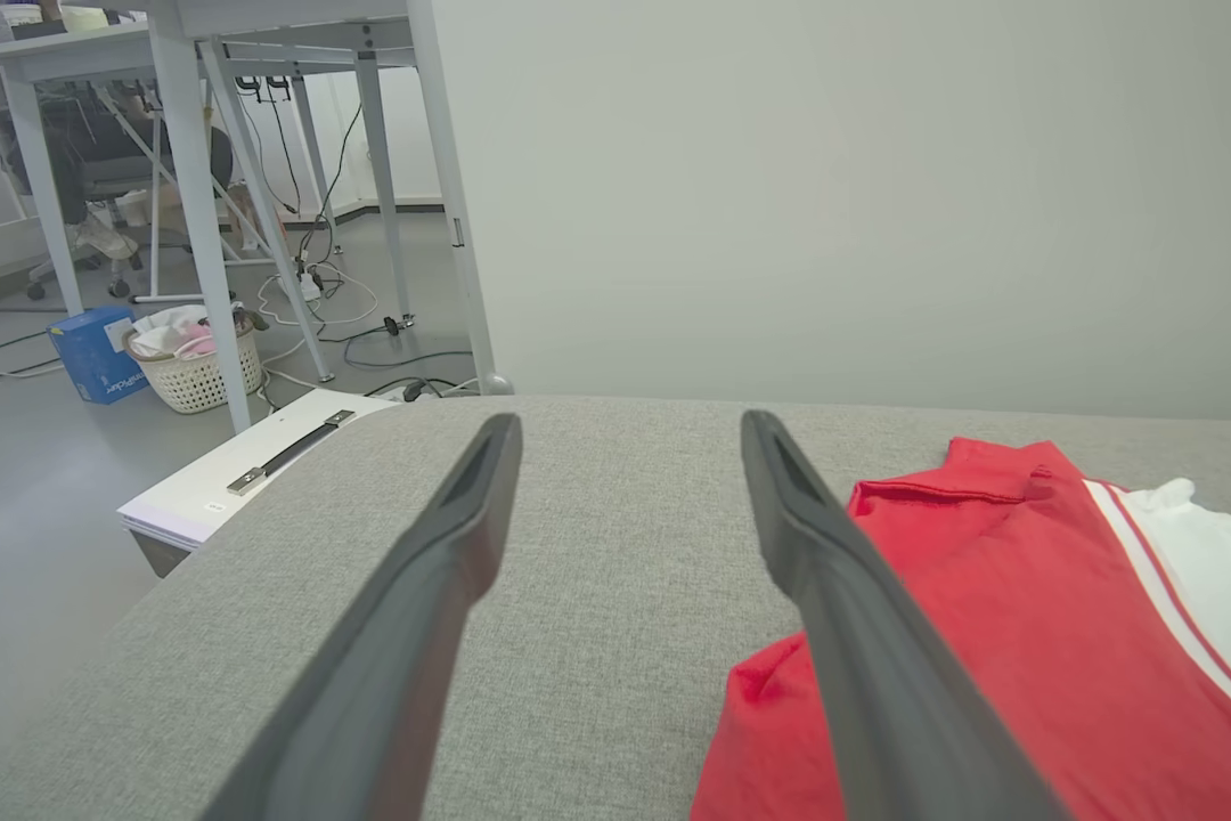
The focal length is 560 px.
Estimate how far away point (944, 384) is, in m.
0.63
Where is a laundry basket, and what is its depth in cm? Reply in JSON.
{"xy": [186, 380], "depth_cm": 120.5}
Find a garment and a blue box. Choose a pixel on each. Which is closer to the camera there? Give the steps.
Garment: at (1134, 619), depth: about 21.6 cm
Blue box: at (105, 374), depth: about 130.1 cm
Compare the depths: 21.6 < 130.1
Answer: garment
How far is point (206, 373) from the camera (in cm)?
121.4
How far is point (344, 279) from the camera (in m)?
2.10
